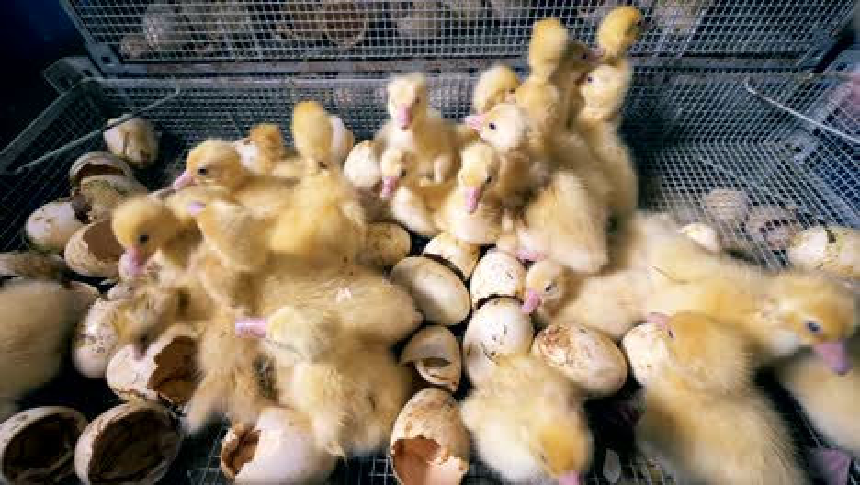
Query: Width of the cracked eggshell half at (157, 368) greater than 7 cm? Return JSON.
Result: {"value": false}
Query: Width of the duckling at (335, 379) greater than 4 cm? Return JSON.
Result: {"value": true}
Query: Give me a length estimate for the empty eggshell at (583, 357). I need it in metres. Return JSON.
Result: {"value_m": 0.062}
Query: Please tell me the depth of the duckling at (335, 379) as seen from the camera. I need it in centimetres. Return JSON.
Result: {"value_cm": 33.1}
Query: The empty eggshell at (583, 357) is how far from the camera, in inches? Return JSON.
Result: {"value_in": 14.2}
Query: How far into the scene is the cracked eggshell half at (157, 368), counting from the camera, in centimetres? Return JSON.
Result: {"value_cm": 36.8}
